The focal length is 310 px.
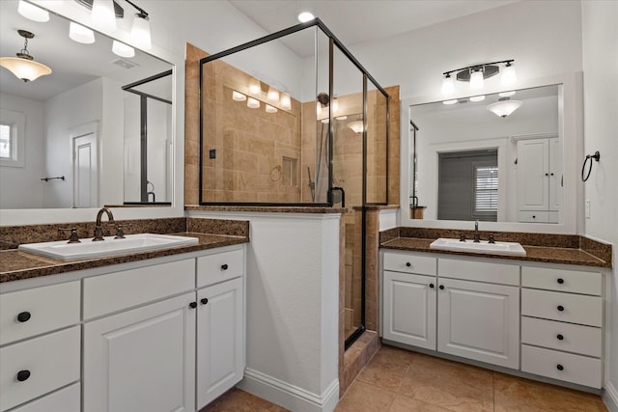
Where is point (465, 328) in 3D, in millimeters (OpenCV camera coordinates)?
(1050, 821, 2090)

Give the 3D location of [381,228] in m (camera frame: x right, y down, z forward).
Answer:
(0.57, 0.17, 2.44)

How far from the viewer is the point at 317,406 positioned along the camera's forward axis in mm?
1577

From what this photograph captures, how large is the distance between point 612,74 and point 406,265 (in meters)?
1.58

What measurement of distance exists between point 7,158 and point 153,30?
3.55ft

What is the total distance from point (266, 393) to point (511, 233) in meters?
2.07

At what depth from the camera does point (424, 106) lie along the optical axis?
8.84 feet

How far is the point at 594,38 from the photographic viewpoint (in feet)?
6.34

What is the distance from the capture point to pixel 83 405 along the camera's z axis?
1.09 metres

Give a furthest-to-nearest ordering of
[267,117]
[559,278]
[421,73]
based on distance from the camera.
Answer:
[421,73] > [267,117] > [559,278]

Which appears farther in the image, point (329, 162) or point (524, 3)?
point (524, 3)

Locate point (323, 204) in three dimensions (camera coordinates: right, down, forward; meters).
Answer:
(0.08, -0.01, 1.73)

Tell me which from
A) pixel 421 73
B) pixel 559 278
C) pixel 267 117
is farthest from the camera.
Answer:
pixel 421 73

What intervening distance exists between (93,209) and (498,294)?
246cm

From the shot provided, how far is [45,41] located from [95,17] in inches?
11.3

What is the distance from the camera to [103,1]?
166 cm

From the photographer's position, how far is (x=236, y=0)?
7.84 ft

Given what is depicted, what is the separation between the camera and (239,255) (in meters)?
1.76

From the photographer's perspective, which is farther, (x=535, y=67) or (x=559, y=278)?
(x=535, y=67)

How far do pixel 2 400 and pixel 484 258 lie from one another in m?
2.34

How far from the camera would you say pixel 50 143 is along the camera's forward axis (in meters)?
1.54

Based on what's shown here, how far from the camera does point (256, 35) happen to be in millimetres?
2713

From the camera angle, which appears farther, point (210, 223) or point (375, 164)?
point (375, 164)
